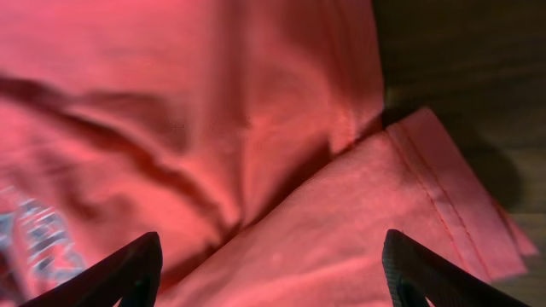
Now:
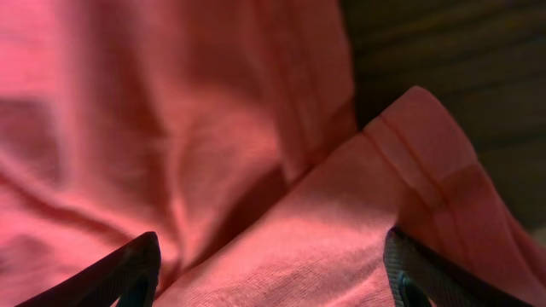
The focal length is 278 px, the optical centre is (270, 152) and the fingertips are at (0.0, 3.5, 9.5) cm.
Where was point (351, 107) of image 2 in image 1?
[380, 117]
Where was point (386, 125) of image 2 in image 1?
[401, 128]
